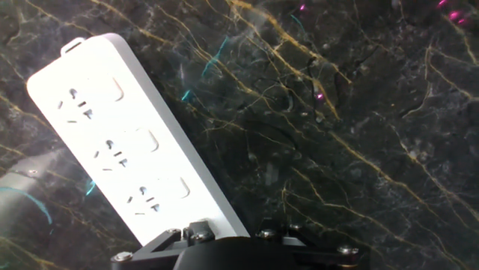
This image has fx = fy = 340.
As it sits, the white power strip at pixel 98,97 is 31 mm tall.
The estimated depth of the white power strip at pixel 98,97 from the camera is 229 mm.
